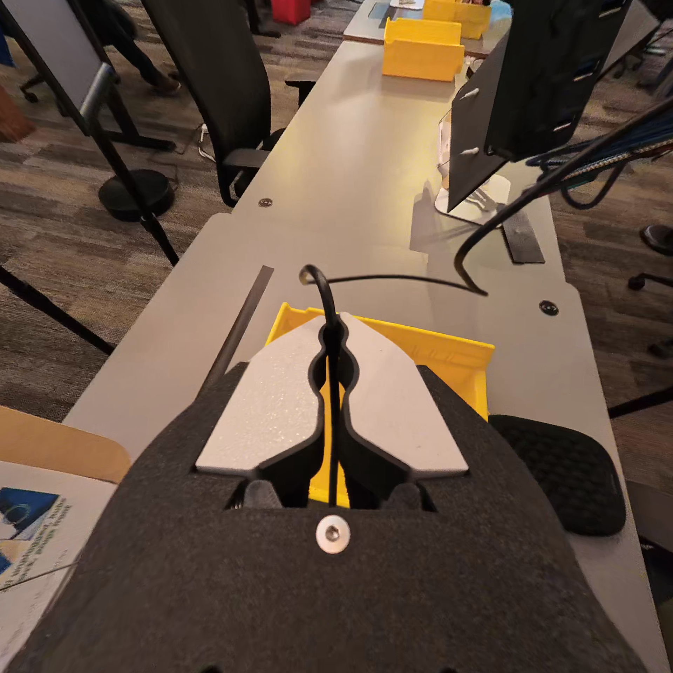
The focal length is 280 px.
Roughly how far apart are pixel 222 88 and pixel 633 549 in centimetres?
140.4

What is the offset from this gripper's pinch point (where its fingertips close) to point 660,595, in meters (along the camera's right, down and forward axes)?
(0.507, 0.414, 0.297)

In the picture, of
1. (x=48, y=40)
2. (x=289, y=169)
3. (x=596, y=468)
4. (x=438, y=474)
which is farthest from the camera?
(x=289, y=169)

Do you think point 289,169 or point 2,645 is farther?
point 289,169

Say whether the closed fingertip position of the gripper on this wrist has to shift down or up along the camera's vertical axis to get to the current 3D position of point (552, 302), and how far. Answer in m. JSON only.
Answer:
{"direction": "up", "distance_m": 0.056}

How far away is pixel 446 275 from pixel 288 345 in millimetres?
520

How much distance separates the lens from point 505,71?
14.5 cm

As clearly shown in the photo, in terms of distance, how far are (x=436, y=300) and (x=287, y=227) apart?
13.36 inches

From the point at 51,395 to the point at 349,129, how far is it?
1455 mm

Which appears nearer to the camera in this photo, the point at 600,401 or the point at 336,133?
the point at 600,401

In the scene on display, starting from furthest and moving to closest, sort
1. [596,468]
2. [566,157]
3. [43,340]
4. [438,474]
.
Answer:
[43,340], [596,468], [566,157], [438,474]

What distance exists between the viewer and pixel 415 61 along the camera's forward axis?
1015 mm

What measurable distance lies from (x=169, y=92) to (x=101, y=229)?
161.2 cm

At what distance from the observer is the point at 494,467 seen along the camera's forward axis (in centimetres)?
6.5

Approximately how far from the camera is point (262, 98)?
110.5 centimetres

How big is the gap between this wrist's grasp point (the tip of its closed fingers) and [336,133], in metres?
0.927

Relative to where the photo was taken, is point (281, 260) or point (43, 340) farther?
point (43, 340)

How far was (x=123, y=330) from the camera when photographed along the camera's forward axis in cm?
124.8

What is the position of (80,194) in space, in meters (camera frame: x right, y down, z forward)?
(-1.514, -0.840, 1.672)

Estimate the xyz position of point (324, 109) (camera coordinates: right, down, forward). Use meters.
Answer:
(-0.039, -0.738, 0.918)

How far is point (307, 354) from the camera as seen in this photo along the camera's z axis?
0.325 ft

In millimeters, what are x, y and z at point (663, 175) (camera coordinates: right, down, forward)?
(2340, -1149, 2019)

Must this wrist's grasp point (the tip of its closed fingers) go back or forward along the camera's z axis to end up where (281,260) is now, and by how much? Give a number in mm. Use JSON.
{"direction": "forward", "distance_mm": 405}

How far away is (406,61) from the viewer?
1016 millimetres

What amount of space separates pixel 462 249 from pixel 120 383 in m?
0.476

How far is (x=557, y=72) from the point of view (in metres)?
0.137

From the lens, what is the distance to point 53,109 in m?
2.127
